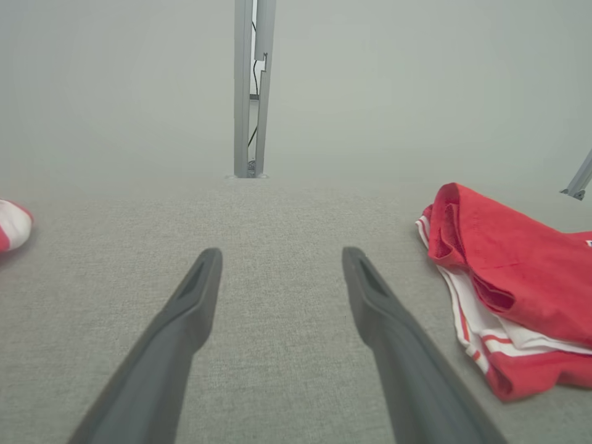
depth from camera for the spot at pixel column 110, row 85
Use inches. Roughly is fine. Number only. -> 23
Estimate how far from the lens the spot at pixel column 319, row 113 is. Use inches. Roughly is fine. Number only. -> 27
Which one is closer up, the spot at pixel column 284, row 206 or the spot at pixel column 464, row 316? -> spot at pixel column 464, row 316
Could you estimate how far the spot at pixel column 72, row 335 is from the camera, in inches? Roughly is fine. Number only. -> 7
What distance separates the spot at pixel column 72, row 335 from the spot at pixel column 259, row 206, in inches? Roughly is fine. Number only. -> 8
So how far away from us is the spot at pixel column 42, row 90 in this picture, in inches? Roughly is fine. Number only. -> 22
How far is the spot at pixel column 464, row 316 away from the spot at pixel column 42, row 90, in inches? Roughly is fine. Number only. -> 30
